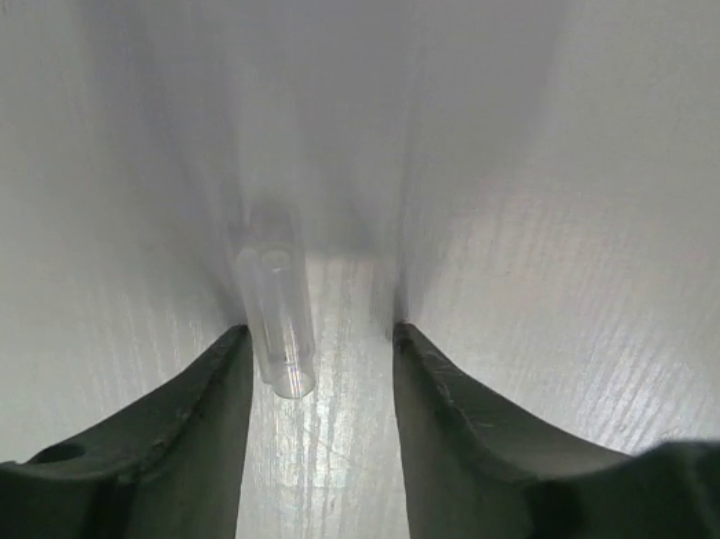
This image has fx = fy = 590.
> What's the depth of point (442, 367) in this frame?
11.1 centimetres.
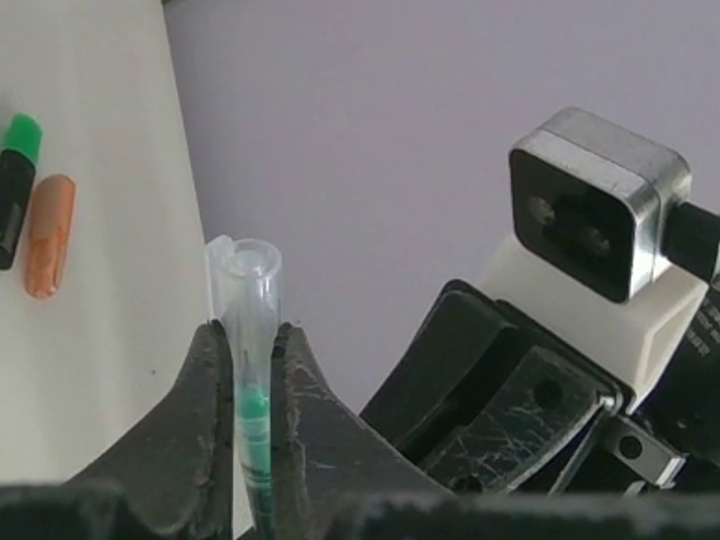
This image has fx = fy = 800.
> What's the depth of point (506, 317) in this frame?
23.0 centimetres.
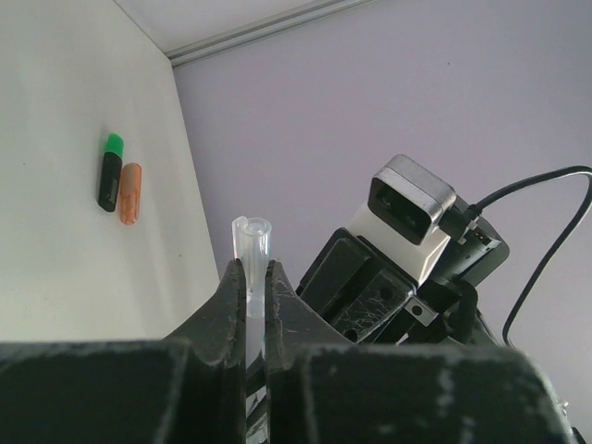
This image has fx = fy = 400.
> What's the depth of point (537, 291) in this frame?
80.1 centimetres.
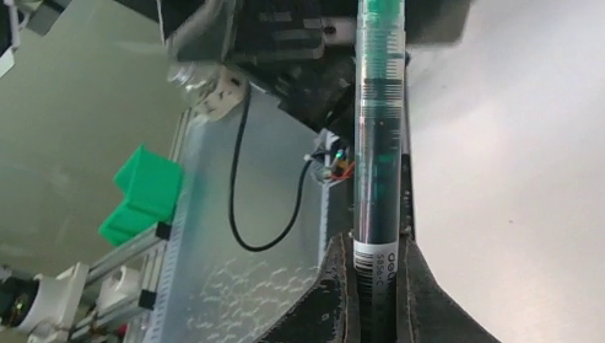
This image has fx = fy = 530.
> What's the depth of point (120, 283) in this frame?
97.3 centimetres.
